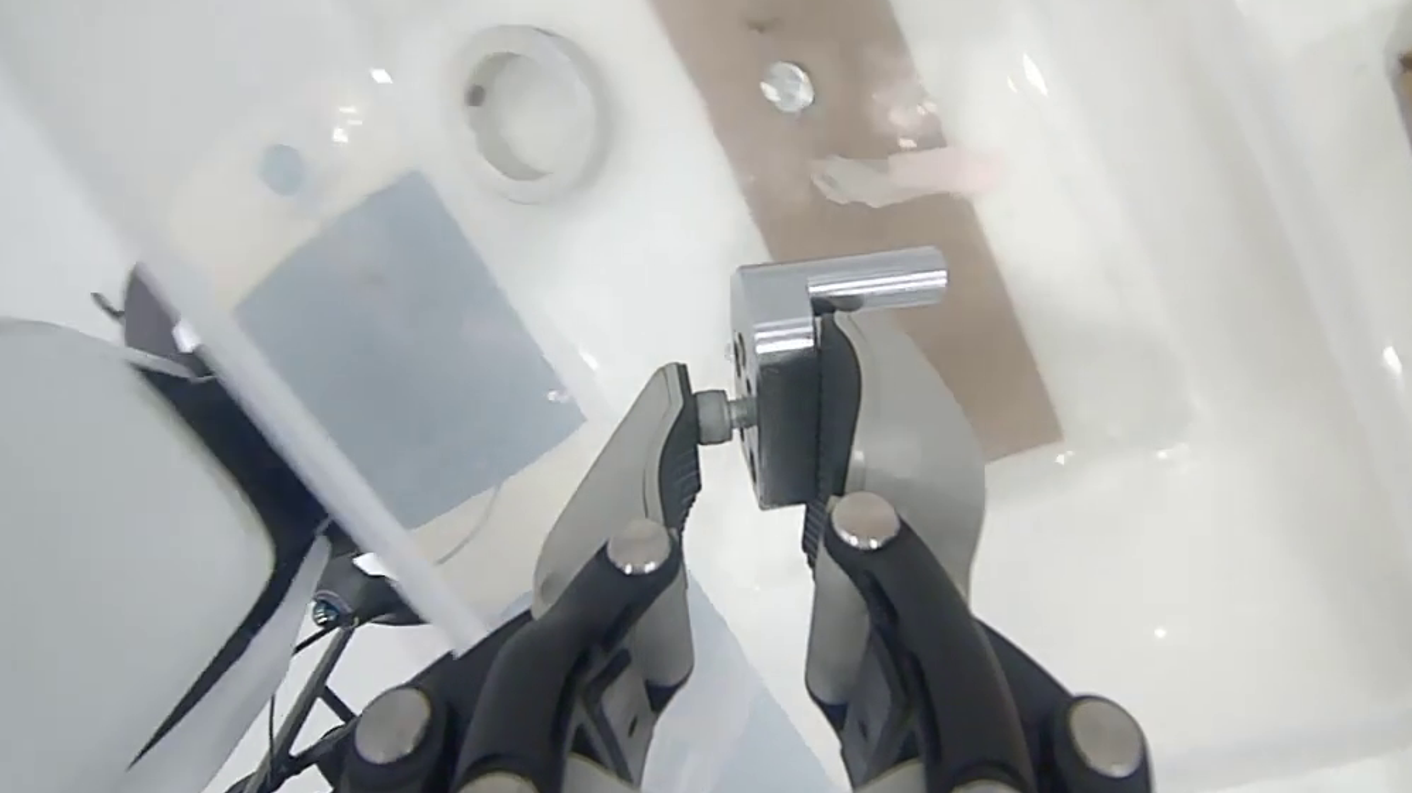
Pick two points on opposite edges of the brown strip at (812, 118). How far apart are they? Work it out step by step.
True span ≈ 5.8 cm
Edge pixels: (728, 163), (916, 64)
Span in the image = √((916 - 728)² + (163 - 64)²) = 212 px
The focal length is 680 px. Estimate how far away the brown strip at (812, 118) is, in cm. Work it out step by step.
Depth = focal length × true span / span in the image = 680 × 5.8 / 212 = 18.6 cm
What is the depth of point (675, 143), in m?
0.203
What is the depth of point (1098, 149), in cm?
18.0
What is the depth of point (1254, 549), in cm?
21.5
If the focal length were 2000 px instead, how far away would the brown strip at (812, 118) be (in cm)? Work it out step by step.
Depth = focal length × true span / span in the image = 2000 × 5.8 / 212 = 54.7 cm
